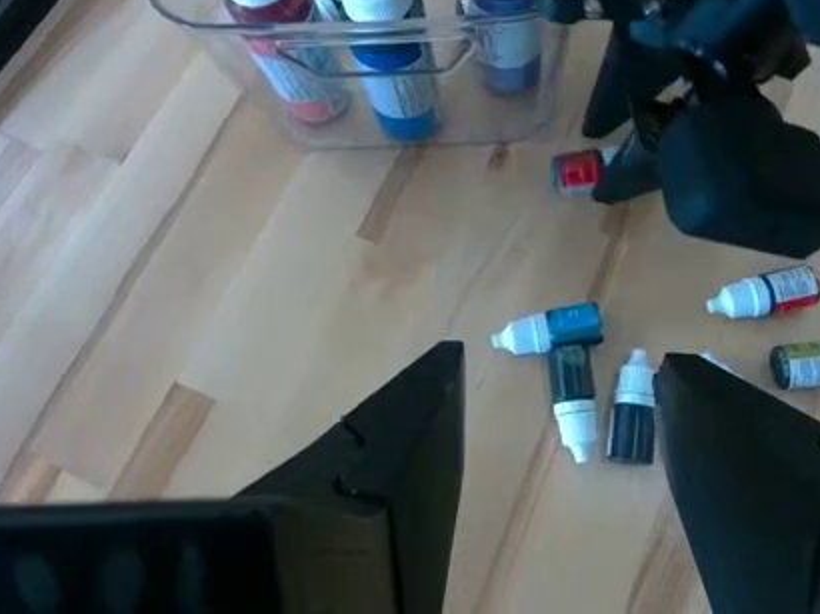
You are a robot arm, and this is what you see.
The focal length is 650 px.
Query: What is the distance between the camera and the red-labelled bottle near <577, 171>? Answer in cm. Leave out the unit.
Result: 32.1
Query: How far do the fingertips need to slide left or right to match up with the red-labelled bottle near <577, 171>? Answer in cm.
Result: right: 2.3
